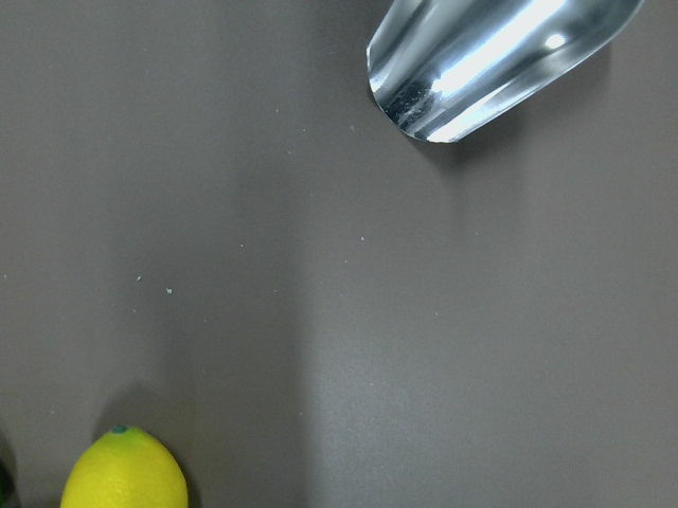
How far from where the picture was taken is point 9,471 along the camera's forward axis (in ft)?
1.025

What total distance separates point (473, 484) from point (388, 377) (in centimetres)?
8.5

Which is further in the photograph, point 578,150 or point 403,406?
point 403,406

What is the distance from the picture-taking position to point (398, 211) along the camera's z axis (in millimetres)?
285

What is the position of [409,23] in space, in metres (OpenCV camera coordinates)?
(0.036, -0.119, 0.254)

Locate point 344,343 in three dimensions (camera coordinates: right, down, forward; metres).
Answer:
(0.003, 0.055, 0.294)

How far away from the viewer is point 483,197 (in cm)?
28.2

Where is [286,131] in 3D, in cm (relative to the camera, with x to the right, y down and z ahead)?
(-3.1, -7.0, 28.3)

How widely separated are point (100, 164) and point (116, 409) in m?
0.151

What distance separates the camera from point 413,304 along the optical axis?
29.0 centimetres

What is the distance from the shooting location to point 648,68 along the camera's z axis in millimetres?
271

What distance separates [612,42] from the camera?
0.886 ft

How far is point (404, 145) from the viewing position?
0.281 m

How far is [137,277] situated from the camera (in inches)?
11.64

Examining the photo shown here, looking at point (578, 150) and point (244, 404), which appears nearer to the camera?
point (578, 150)

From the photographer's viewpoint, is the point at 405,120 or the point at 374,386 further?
the point at 374,386

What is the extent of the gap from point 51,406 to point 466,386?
25.8 centimetres

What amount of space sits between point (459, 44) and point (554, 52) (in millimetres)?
48

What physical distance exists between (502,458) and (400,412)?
0.068m

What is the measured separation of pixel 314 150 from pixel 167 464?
0.197 m

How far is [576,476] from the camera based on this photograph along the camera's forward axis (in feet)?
0.975
